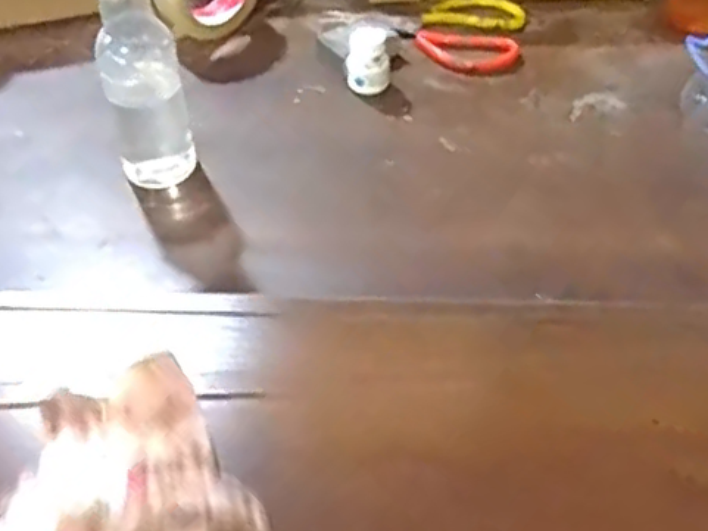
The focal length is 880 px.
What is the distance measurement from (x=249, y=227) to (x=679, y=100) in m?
0.40

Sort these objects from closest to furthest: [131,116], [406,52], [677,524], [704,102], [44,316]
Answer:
[677,524] < [44,316] < [131,116] < [704,102] < [406,52]

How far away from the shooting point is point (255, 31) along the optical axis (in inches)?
35.64

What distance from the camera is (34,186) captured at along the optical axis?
755 mm

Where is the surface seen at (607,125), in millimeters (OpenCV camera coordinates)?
(223, -124, 788)

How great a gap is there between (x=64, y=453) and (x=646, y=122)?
1.914 feet

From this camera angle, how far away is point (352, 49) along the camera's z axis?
795 millimetres

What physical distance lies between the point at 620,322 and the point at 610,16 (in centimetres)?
45.3

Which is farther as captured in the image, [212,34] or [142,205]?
[212,34]

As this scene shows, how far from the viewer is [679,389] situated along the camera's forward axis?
0.52 metres

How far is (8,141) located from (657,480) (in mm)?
608

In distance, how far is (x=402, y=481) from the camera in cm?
48.2

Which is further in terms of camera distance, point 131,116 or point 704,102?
point 704,102

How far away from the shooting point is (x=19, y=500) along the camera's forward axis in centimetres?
41.9

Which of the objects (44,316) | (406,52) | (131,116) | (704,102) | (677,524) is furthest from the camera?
(406,52)

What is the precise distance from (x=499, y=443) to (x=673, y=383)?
10.8 centimetres

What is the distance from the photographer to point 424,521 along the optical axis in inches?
18.55

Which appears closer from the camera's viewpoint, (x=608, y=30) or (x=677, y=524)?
(x=677, y=524)

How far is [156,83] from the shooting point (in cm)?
68.1

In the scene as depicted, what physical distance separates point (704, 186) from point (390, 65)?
0.978 feet

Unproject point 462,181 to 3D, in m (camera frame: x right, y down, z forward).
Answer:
(0.092, -0.072, 0.753)

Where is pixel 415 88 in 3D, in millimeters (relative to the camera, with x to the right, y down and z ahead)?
(58, -167, 826)

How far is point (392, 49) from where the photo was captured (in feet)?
2.80
